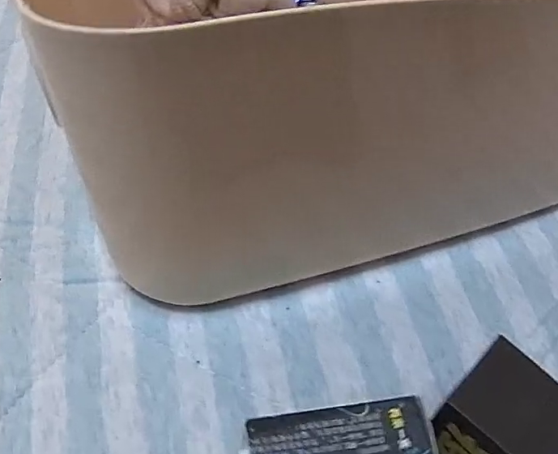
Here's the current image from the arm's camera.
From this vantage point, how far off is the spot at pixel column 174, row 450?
17.4 cm

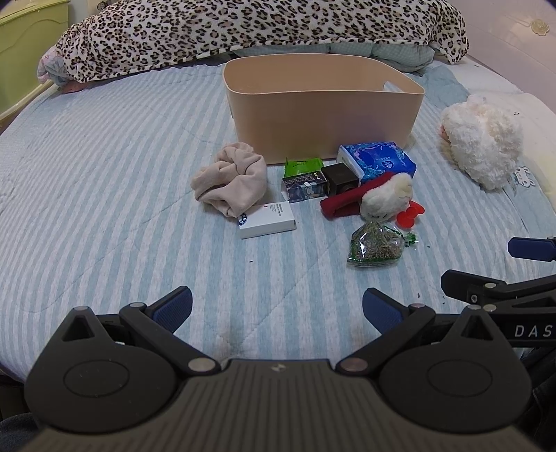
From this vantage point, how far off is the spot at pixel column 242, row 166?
27.5 cm

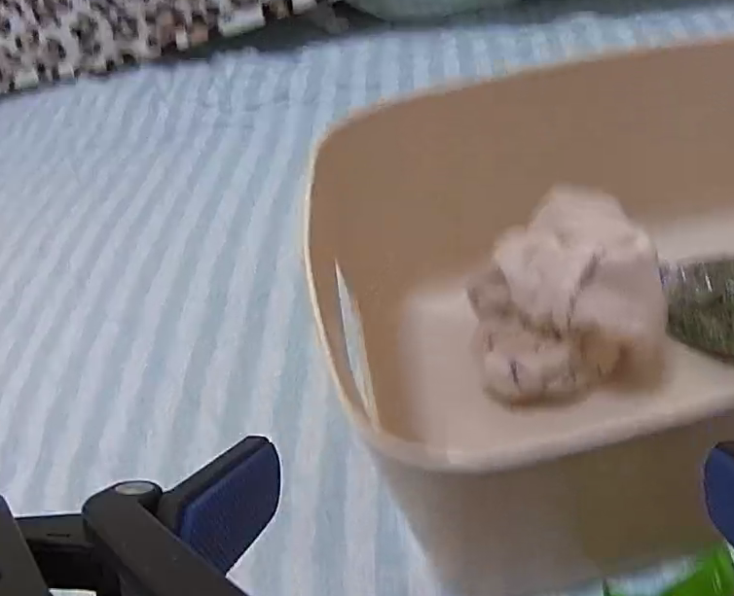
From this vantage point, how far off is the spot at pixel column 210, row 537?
11.7 cm

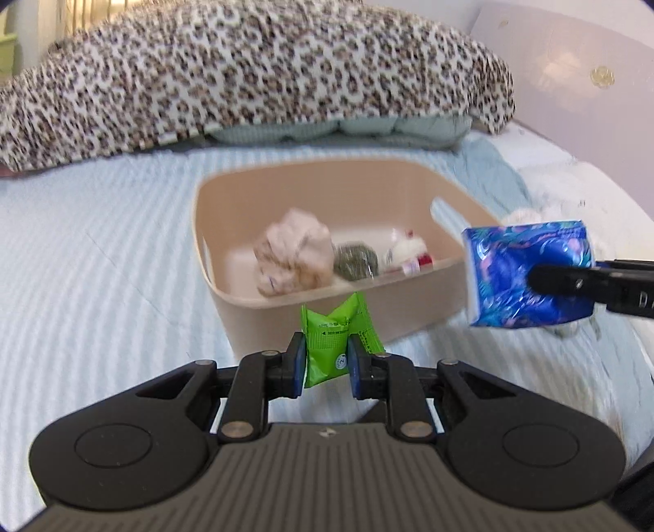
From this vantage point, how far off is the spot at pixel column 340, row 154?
63.9 cm

